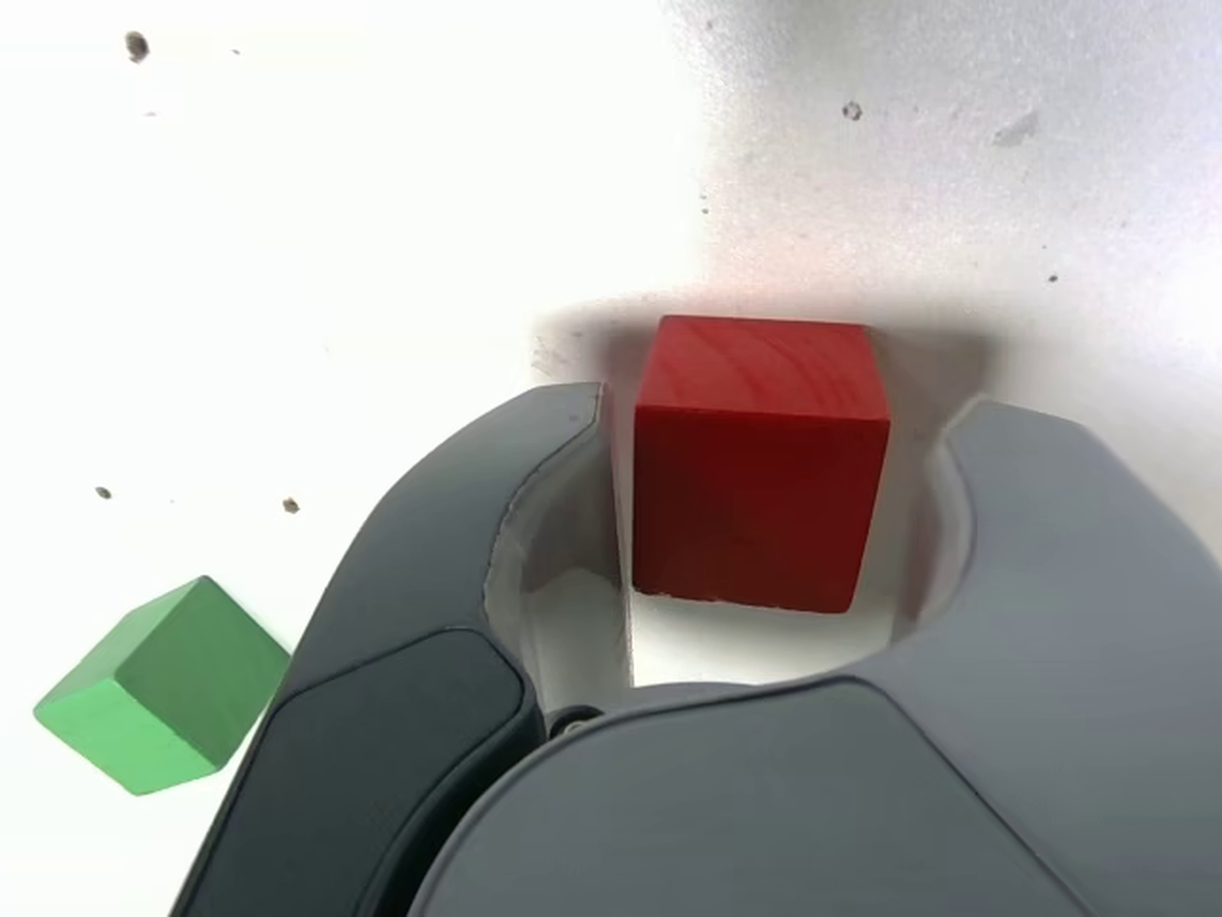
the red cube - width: 1.6 inches.
